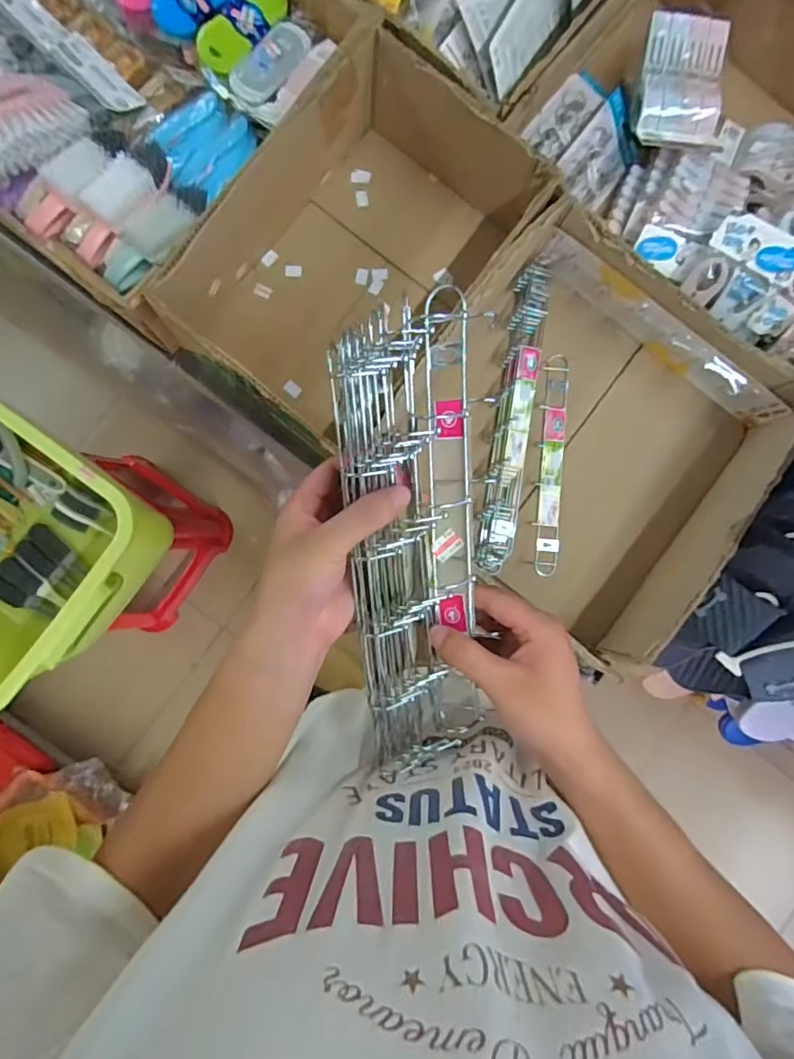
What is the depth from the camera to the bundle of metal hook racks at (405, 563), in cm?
38.4
